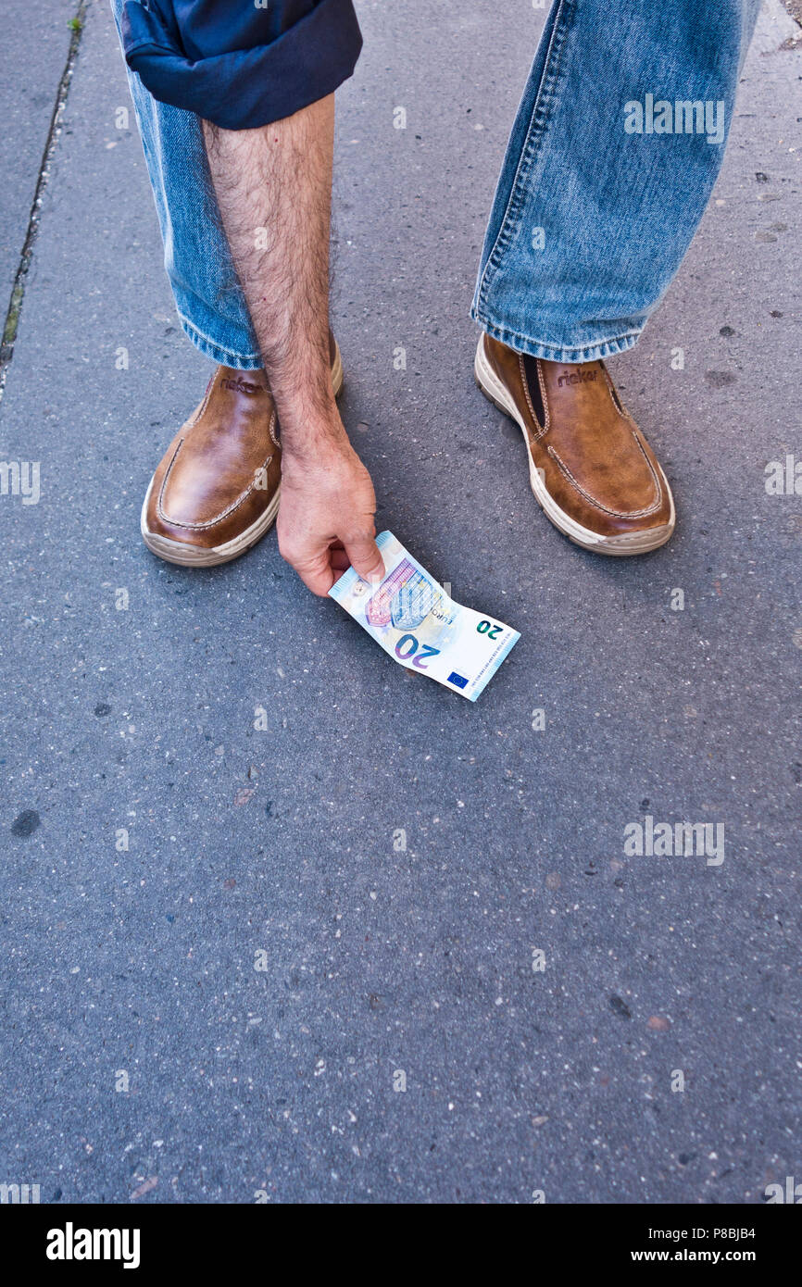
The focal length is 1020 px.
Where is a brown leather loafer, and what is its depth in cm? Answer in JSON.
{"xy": [220, 472], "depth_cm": 74.5}
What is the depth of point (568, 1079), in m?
0.580
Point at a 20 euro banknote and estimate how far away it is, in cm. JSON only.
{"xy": [425, 622], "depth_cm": 70.8}
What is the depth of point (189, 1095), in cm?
58.4
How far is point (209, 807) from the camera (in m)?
0.666
